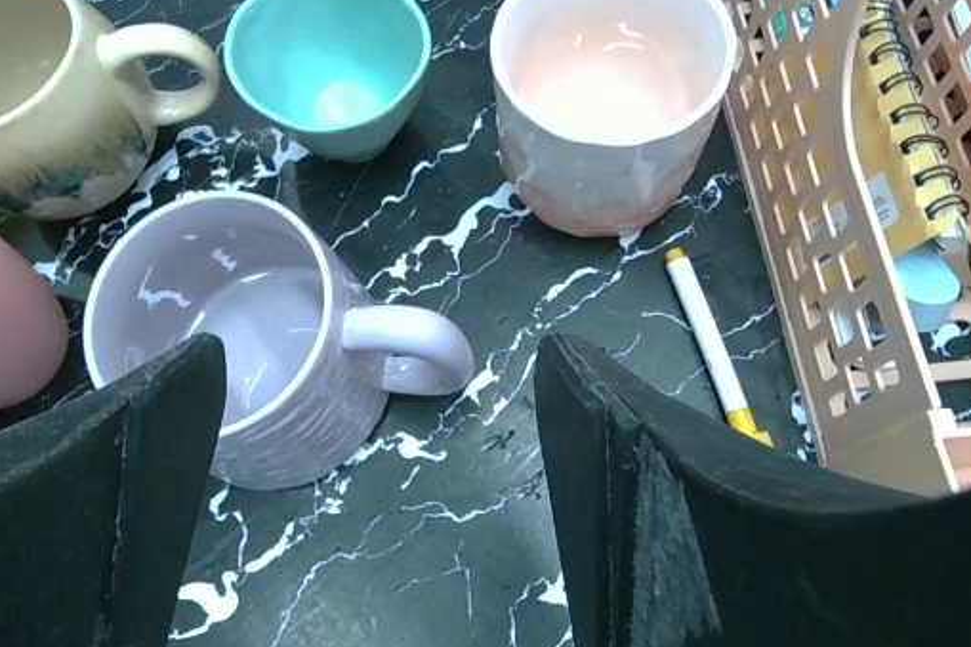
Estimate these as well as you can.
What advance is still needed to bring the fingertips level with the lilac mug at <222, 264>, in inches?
Around 4.6 inches
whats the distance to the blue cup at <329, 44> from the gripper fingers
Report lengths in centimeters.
Around 25.4 centimeters
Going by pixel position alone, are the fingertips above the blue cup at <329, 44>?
No
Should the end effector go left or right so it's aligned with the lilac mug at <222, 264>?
Left
